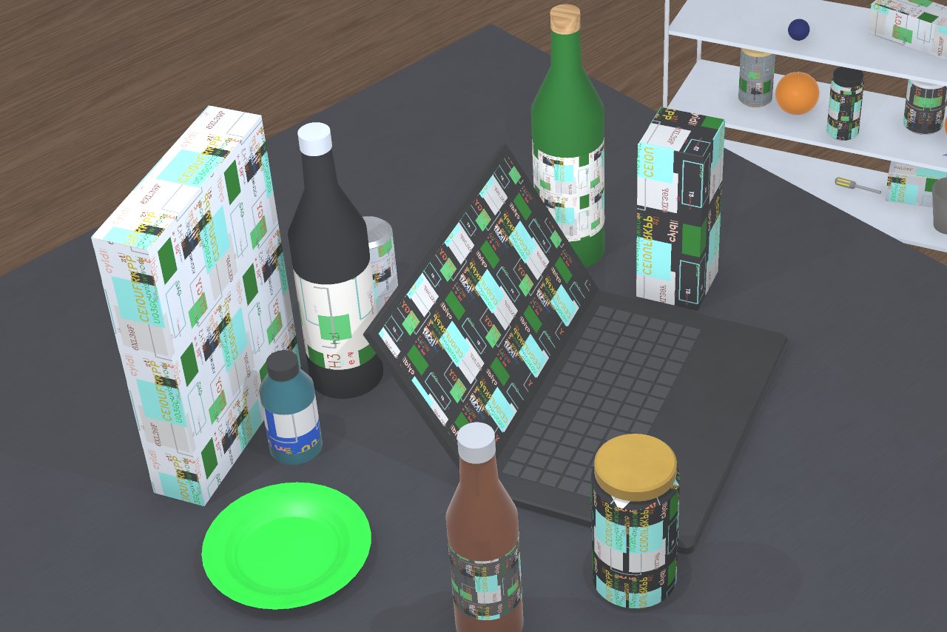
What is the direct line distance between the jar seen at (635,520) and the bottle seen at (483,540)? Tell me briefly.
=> Roughly 0.13 metres.
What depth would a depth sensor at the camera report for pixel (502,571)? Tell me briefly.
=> 1.46 metres, roughly.
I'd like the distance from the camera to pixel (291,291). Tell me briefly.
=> Depth: 1.91 metres.
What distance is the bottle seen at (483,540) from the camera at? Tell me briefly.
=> Approximately 1.43 metres.
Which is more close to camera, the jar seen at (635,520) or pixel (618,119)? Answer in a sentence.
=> The jar seen at (635,520) is closest.
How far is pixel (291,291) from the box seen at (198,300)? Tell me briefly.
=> ~0.34 metres
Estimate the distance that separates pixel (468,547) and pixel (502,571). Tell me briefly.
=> Just about 0.04 metres.
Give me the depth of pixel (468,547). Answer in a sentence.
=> Pixel (468,547) sits about 1.44 metres away.
